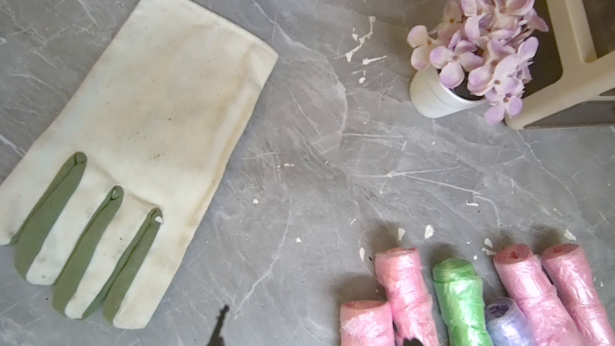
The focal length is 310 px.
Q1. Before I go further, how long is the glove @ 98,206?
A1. 0.244 meters

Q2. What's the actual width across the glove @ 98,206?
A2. 0.133 meters

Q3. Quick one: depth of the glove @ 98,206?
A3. 0.240 meters

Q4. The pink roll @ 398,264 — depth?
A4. 0.254 meters

